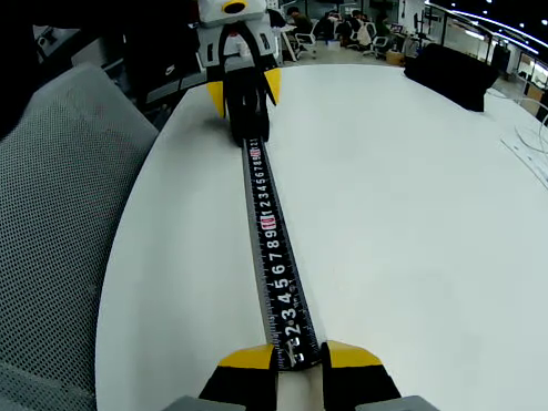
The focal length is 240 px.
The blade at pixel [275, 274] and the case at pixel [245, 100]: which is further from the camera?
case
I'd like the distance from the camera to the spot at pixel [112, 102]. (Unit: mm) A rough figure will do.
287
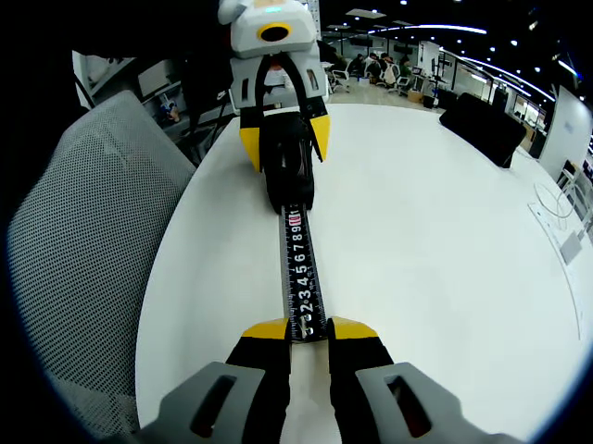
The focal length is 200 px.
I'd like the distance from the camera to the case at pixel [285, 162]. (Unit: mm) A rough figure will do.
161
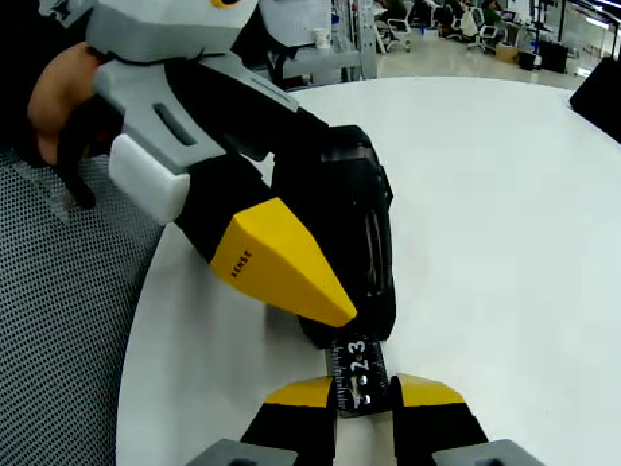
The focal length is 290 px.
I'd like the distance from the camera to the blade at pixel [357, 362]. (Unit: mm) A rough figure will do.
116
